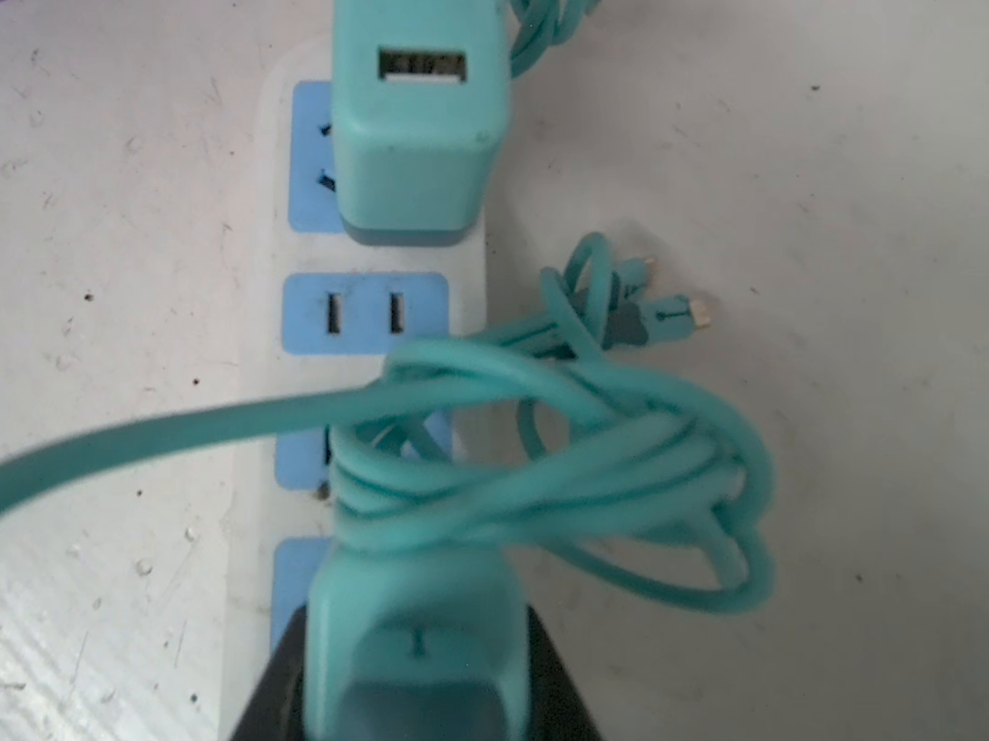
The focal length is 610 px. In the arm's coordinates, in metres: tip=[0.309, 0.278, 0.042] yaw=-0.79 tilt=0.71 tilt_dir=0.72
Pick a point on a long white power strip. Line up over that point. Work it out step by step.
Long white power strip: pixel (336, 298)
Going straight down, the gripper lands at: (405, 586)
Gap right in the image ~ -0.014 m
Gap up in the image ~ 0.051 m
Image right, in the arm's axes = (cos(yaw), sin(yaw)) = (cos(-0.79), sin(-0.79)) = (0.704, -0.710)
Image up, in the arm's axes = (-sin(yaw), cos(yaw)) = (0.710, 0.704)
Move = gap right * image right + gap up * image up = -0.014 * (0.704, -0.710) + 0.051 * (0.710, 0.704) = (0.026, 0.046) m
Goal = tip + move = (0.309, 0.278) + (0.026, 0.046) = (0.335, 0.324) m
Distance to move = sqrt(0.026**2 + 0.046**2) = 0.053 m
Lined up already (within 0.02 m)? 0.053 >= 0.02, so no
